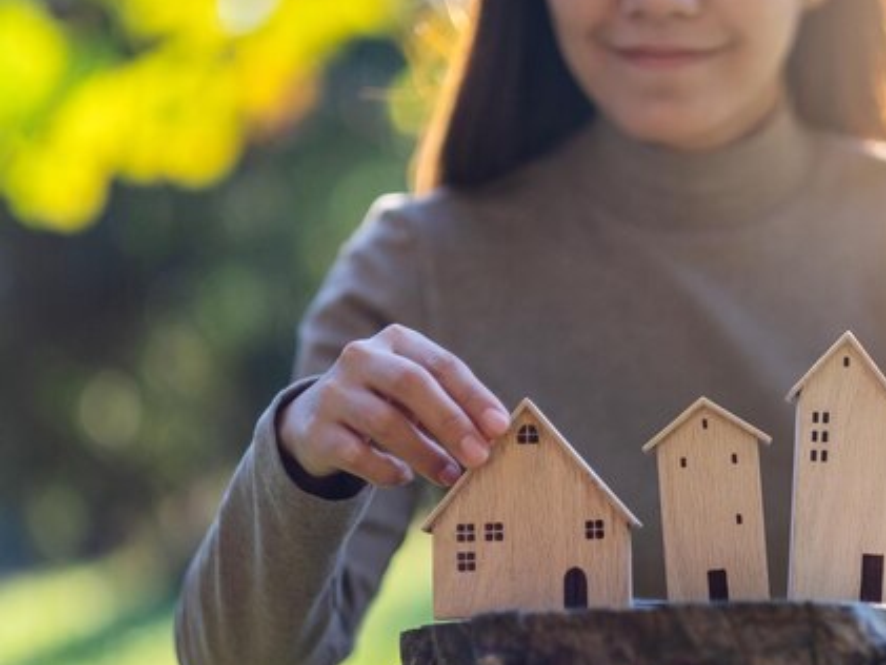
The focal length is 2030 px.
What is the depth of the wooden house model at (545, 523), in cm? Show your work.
Edge pixels: (526, 398), (526, 611)
True size ≈ 24.9 cm
Size in pixels = 611 − 398 = 213 px
Distance = focal length × true size ÷ size in pixels = 2030 × 24.9 ÷ 213 = 237.3 cm
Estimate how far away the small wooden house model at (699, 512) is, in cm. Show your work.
Edge pixels: (701, 397), (700, 602)
True size ≈ 24.3 cm
Size in pixels = √((701 − 700)² + (602 − 397)²) = 205 px
Distance = focal length × true size ÷ size in pixels = 2030 × 24.3 ÷ 205 = 240.6 cm
